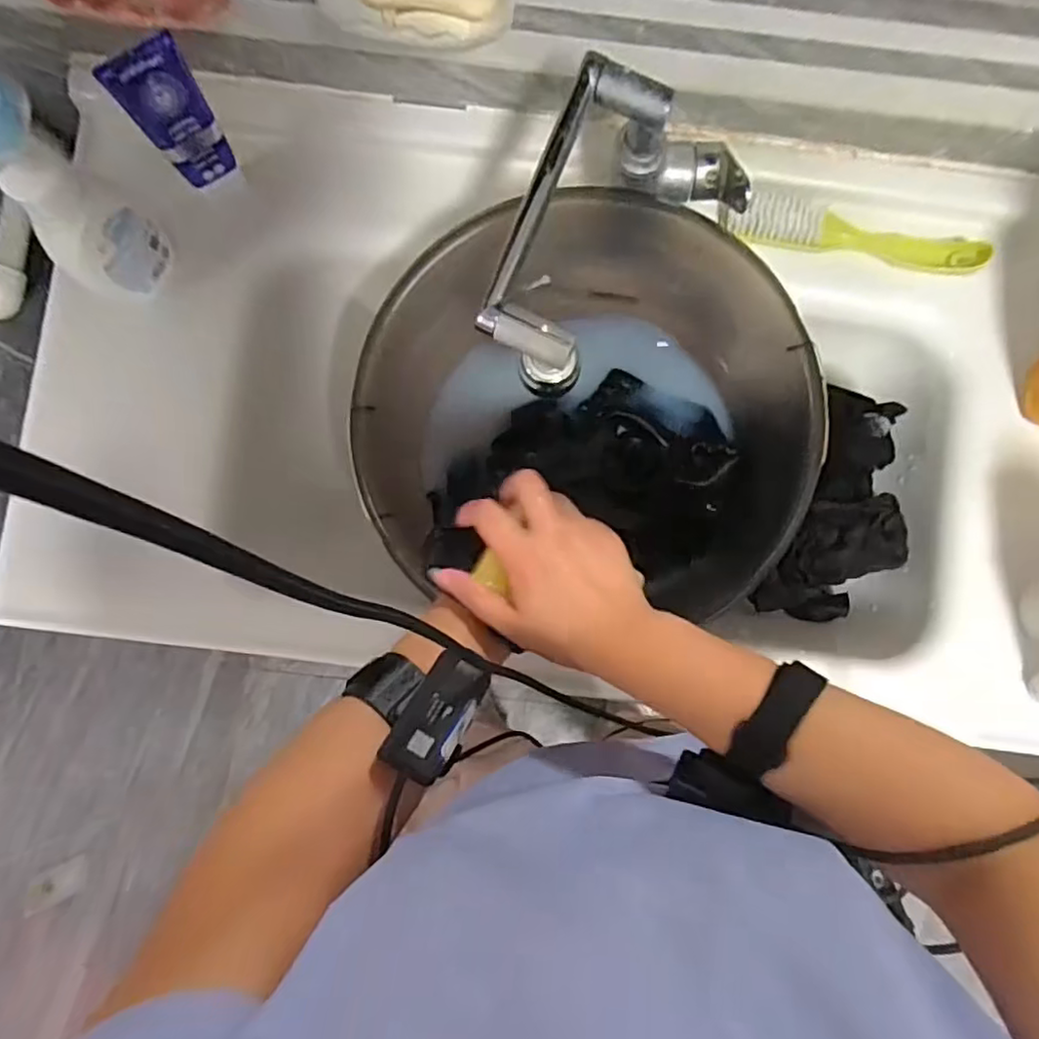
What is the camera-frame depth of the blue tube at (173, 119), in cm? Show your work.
Edge pixels: (128, 48), (204, 189)
Actual span across the line of sight: about 12.7 cm
Apparent span = sqrt((204 - 128)^2 + (189 - 48)^2) = 160 px
Focal length: about 650 px
Distance = focal length * actual span / apparent span = 650 * 12.7 / 160 = 51.6 cm
